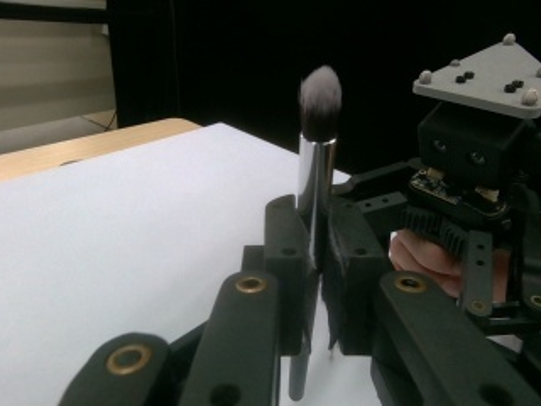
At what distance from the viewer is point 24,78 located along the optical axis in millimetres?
1400

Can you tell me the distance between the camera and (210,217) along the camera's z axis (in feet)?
1.26

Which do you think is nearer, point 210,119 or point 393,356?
point 393,356

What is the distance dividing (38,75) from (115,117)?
574 mm

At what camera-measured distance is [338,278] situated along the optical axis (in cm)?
7.9

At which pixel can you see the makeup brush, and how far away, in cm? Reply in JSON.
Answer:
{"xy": [318, 161], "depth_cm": 8.2}

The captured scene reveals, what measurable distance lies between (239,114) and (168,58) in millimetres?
361

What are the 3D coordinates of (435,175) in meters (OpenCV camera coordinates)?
(0.088, -0.015, 0.194)

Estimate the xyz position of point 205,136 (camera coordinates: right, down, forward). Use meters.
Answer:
(-0.101, -0.104, 0.572)

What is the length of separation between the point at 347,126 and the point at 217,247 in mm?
801

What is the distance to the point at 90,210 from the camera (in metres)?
0.36

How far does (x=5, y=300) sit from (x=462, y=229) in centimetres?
29.3

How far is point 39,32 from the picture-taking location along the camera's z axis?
1381 mm

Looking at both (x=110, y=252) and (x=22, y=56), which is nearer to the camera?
(x=110, y=252)

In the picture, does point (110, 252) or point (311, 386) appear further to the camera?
point (110, 252)

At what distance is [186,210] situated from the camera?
15.33 inches

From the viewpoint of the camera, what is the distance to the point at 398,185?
212mm

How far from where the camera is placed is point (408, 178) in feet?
0.70
